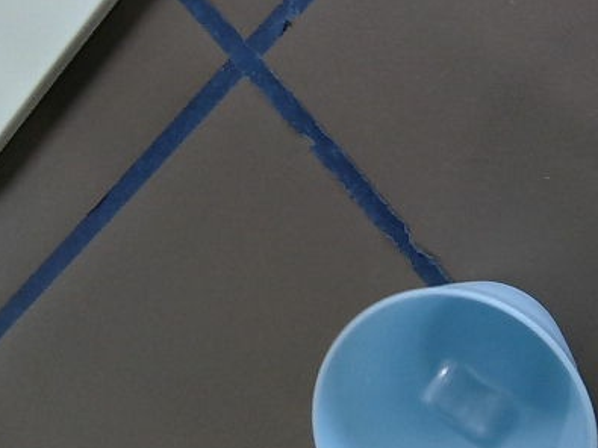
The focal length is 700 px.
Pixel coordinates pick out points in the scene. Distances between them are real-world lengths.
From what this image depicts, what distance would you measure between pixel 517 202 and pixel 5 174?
0.23 metres

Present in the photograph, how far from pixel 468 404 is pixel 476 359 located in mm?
16

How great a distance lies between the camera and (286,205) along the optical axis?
28.7cm

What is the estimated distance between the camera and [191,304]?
1.007 ft

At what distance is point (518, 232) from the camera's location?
25.3 centimetres

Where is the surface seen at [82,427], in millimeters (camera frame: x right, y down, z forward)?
(-99, 94, 333)

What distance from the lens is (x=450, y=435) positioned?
242mm

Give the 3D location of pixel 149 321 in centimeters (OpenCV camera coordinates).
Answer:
(-6.6, 4.3, 31.5)

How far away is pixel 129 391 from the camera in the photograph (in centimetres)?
32.2

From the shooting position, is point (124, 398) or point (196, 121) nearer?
point (196, 121)

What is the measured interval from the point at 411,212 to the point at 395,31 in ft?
0.23

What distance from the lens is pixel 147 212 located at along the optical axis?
12.27 inches

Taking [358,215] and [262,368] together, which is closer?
[358,215]

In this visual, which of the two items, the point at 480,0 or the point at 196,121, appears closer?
the point at 480,0

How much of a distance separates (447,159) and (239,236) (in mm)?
93

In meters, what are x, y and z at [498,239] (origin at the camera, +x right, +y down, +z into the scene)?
(0.074, 0.006, 0.256)

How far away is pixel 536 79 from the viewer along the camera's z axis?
247mm

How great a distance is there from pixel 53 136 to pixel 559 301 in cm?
23.0

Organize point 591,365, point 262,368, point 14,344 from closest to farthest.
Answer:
point 591,365, point 262,368, point 14,344

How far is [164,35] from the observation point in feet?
0.99

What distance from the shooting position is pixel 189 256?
1.002 ft

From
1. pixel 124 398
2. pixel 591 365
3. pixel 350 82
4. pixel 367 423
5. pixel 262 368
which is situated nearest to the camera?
pixel 367 423

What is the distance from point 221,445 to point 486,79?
0.617ft
